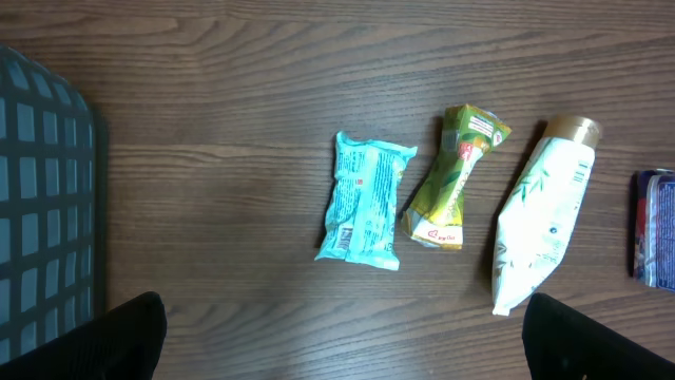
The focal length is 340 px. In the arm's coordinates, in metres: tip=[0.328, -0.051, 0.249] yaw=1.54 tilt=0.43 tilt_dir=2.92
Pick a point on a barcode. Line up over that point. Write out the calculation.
Barcode: pixel (345, 235)
Where the gripper would land: (315, 215)
Error right in the image: about 0.029 m
Error up in the image: about -0.017 m
Image right, in the arm's axes = (cos(yaw), sin(yaw)) = (cos(1.54), sin(1.54)) = (0.031, 1.000)
Image up, in the arm's axes = (-sin(yaw), cos(yaw)) = (-1.000, 0.031)
Move = error right * image right + error up * image up = 0.029 * (0.031, 1.000) + (-0.017) * (-1.000, 0.031) = (0.018, 0.028) m
Goal = tip + move = (0.328, -0.051) + (0.018, 0.028) = (0.346, -0.023) m
Distance to move = sqrt(0.018^2 + 0.028^2) = 0.033 m
Already lined up (within 0.02 m)? 0.033 >= 0.02, so no
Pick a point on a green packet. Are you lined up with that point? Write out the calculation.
Green packet: pixel (475, 131)
Where the gripper would land: (315, 215)
Error right in the image: about 0.136 m
Error up in the image: about 0.080 m
Image right, in the arm's axes = (cos(yaw), sin(yaw)) = (cos(1.54), sin(1.54)) = (0.031, 1.000)
Image up, in the arm's axes = (-sin(yaw), cos(yaw)) = (-1.000, 0.031)
Move = error right * image right + error up * image up = 0.136 * (0.031, 1.000) + 0.080 * (-1.000, 0.031) = (-0.076, 0.138) m
Goal = tip + move = (0.328, -0.051) + (-0.076, 0.138) = (0.252, 0.087) m
Distance to move = sqrt((-0.076)^2 + 0.138^2) = 0.158 m
Lined up (within 0.02 m)? 0.158 >= 0.02, so no
